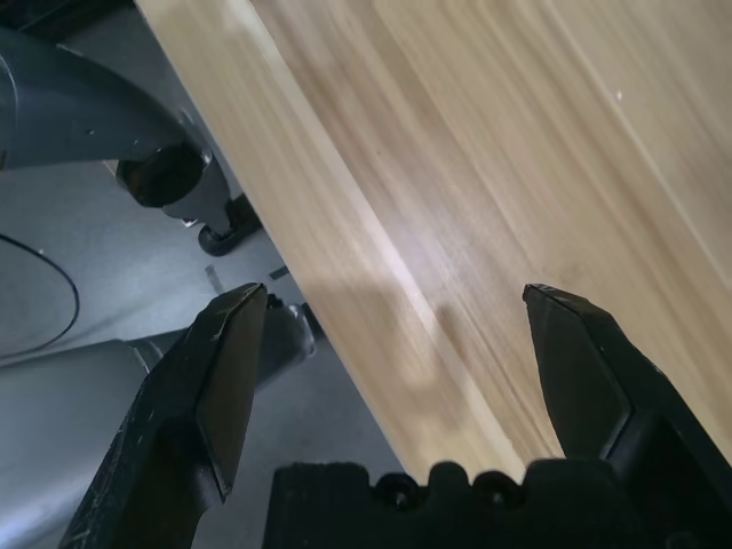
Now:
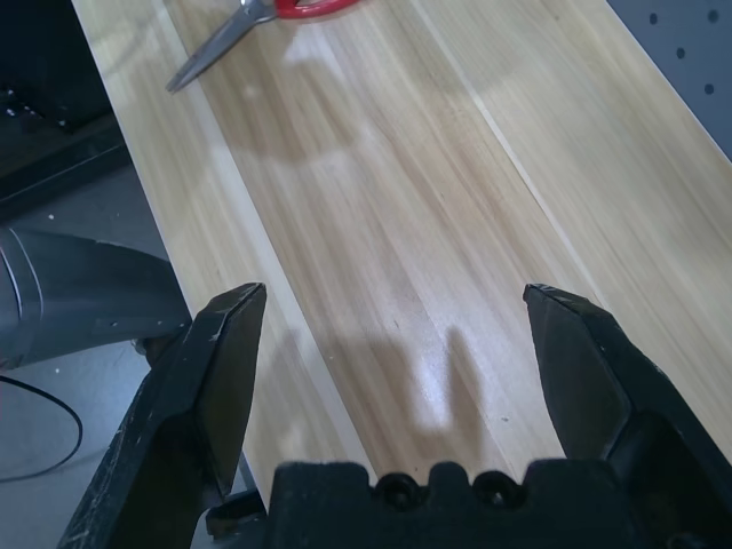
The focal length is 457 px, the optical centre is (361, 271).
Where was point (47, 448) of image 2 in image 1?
[45, 325]
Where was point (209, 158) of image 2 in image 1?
out of view
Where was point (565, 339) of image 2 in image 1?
on the gripper
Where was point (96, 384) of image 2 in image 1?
[82, 262]
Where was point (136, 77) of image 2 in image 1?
out of view
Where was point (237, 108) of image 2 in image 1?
out of view
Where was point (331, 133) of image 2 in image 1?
out of view
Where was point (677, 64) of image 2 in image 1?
out of view
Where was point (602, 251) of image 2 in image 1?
out of view
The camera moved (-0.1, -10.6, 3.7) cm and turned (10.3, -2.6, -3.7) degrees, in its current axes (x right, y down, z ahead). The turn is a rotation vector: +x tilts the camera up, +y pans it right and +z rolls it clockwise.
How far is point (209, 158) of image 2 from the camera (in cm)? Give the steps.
In image 1: out of view, so can't triangulate
Depth by eye ≈ 25.4 cm
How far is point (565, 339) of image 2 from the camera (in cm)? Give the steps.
In image 1: it moves with the camera, so can't triangulate
Depth by eye ≈ 10.4 cm
